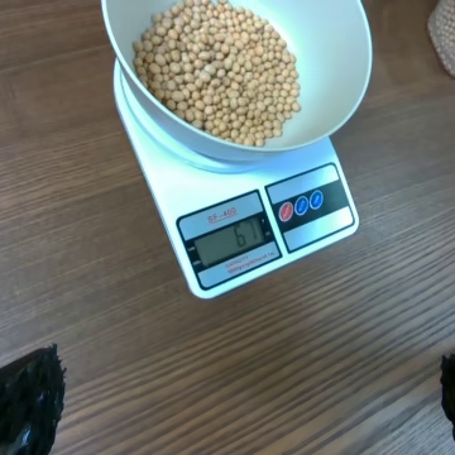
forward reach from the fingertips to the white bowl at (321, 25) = 0.26 m
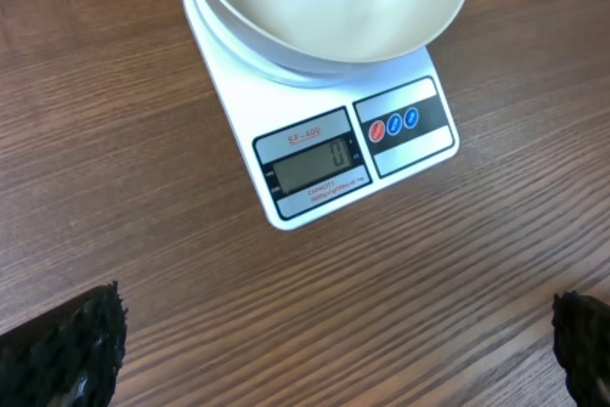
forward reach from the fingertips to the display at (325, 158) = 0.20 m
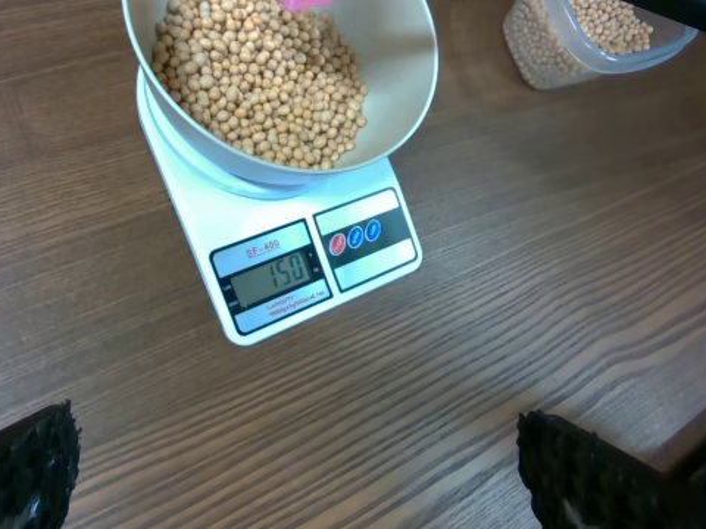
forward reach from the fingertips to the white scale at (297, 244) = 0.21 m
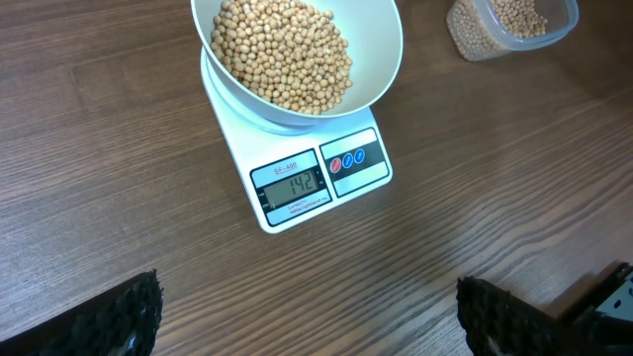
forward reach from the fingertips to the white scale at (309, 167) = 0.21 m
